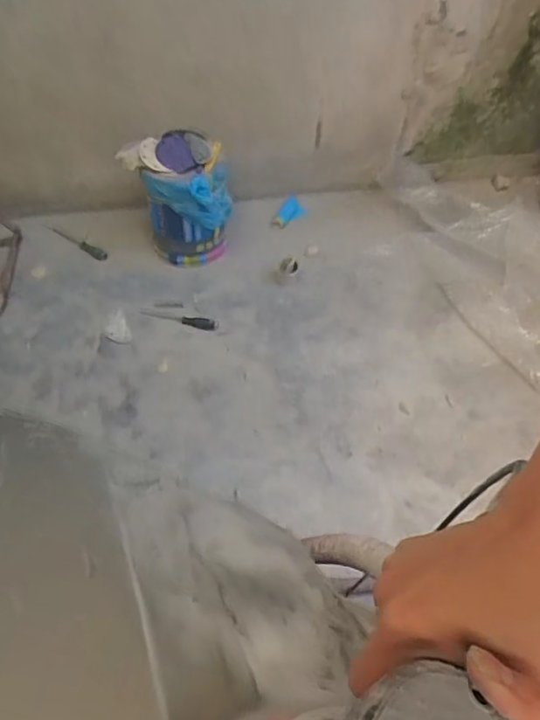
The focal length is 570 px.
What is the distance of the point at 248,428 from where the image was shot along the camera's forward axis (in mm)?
1550

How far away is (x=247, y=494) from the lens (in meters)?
1.44

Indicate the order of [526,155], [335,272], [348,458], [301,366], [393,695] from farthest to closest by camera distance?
1. [526,155]
2. [335,272]
3. [301,366]
4. [348,458]
5. [393,695]

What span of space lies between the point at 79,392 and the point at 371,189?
4.079 feet

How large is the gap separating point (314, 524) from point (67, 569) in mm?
1045

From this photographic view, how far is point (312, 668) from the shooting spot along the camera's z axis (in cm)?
40.1

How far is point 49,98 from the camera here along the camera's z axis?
168.4cm

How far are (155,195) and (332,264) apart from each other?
0.63 meters

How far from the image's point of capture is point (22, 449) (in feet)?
1.69

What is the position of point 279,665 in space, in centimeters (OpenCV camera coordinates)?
(0.6, 21.3, 39.7)

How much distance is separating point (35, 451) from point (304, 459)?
3.404 ft

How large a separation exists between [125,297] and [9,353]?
16.69 inches

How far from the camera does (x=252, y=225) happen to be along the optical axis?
6.458 feet

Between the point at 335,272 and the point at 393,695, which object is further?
the point at 335,272

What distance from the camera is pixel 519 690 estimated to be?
0.23 m

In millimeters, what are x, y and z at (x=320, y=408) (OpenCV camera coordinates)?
(139, 135, 1579)

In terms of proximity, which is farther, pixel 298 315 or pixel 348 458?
pixel 298 315

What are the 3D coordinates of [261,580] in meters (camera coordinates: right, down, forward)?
(-0.007, 0.174, 0.449)

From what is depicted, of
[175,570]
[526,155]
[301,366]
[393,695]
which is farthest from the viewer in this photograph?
[526,155]

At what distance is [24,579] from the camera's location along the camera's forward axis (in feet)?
1.31

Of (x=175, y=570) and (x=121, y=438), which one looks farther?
(x=121, y=438)

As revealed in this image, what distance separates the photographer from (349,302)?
1.82 m

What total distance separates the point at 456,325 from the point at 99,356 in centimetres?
108.0
